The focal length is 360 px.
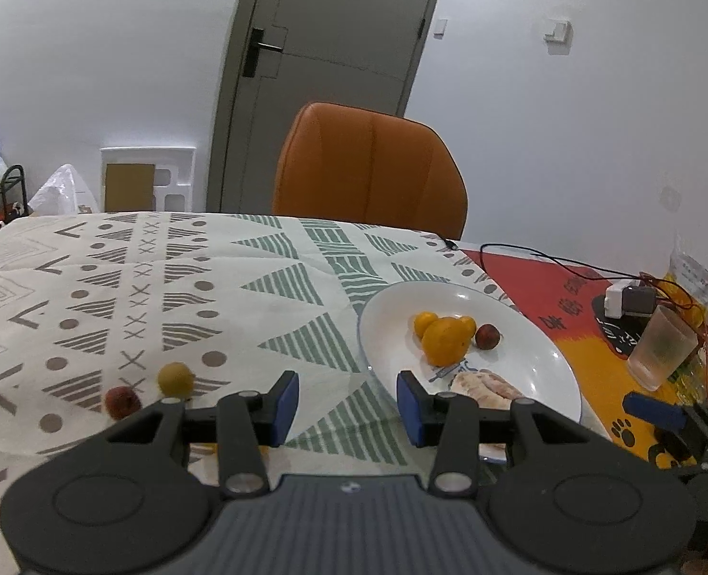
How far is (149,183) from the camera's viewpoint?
1361 millimetres

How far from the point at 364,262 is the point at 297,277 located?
0.316ft

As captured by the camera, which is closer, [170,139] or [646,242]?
[646,242]

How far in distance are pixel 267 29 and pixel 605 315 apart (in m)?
1.578

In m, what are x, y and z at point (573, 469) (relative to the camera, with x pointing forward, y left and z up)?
(0.055, -0.045, -0.037)

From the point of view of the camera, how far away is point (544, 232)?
37.05 inches

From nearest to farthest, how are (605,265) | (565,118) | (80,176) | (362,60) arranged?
(605,265)
(565,118)
(80,176)
(362,60)

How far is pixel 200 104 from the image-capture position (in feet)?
4.292

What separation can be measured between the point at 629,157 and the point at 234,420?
38.37 inches

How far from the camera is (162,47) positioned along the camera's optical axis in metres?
1.092

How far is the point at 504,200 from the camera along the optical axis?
1088 millimetres

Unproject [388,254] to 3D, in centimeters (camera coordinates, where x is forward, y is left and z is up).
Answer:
(45.5, -4.4, 4.2)

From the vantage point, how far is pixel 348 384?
0.262 metres

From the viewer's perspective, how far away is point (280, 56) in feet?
4.258

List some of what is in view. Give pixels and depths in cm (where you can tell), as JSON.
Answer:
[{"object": "yellow-green fruit", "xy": [176, 379], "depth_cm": 20.2}, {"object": "snack bag", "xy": [695, 281]}, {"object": "red fruit", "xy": [122, 402], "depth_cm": 17.6}]

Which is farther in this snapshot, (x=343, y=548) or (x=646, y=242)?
(x=646, y=242)

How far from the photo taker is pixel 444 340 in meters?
0.284

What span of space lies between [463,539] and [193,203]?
1732 mm
